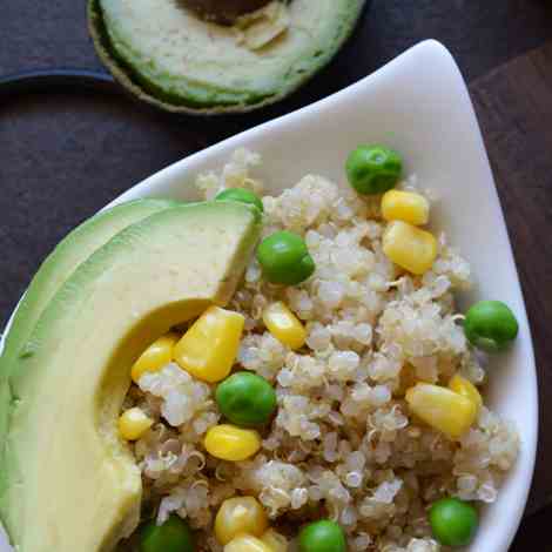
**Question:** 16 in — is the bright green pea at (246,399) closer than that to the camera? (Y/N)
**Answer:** Y

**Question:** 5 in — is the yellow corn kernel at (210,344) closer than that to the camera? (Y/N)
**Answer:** N

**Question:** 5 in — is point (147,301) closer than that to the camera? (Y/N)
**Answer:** N

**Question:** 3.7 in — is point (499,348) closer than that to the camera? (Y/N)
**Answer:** N

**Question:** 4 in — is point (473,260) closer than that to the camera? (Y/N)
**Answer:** N

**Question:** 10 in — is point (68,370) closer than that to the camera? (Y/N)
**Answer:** Y

